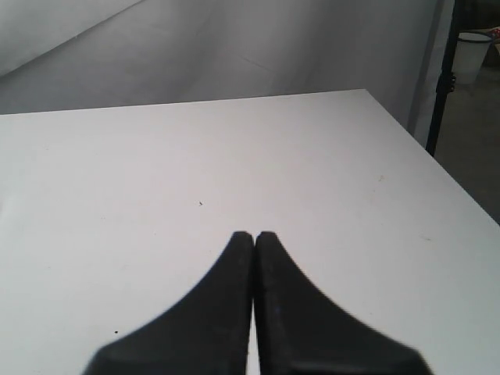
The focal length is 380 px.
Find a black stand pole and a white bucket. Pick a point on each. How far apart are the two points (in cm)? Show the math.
Black stand pole: pixel (447, 69), depth ≈ 92.0 cm
White bucket: pixel (473, 55), depth ≈ 258.3 cm
Difference in the image plane ≈ 115.5 cm
Depth difference = 258.3 − 92.0 = 166.3 cm
Distance = √(difference in the image plane² + depth difference²) = √(115.5² + 166.3²) = 202.5 cm
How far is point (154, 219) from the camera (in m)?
0.41
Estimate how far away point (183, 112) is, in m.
0.63
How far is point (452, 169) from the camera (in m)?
1.79
